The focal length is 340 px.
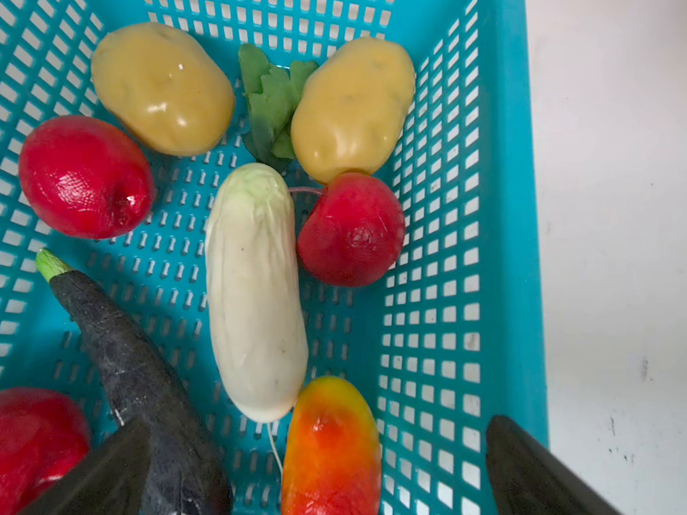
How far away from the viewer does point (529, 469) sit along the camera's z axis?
0.264 feet

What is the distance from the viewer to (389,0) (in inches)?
8.31

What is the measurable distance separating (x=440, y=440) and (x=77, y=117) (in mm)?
226

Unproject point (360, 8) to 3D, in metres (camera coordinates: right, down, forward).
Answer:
(0.010, -0.151, 0.214)

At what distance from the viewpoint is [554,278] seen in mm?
246

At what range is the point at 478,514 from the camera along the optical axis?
120mm

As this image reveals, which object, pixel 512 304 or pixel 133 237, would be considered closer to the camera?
pixel 512 304

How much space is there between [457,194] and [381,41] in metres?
0.111

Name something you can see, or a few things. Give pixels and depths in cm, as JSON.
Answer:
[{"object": "white cucumber", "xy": [255, 291], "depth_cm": 16.1}, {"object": "eggplant", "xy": [138, 368], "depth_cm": 16.2}, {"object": "tomato", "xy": [86, 176], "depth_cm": 15.4}, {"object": "orange-red pepper", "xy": [330, 467], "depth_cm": 15.3}]

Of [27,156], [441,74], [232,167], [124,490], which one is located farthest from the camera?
[232,167]

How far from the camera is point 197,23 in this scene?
8.87 inches

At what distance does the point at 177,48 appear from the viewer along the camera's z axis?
183mm

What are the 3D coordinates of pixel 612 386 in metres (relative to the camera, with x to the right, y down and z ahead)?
(0.172, 0.078, 0.234)

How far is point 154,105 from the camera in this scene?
17.8 centimetres

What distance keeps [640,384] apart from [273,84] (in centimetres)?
30.3

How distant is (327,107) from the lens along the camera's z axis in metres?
0.192

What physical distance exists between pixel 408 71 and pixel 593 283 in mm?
187

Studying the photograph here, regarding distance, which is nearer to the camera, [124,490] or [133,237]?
[124,490]
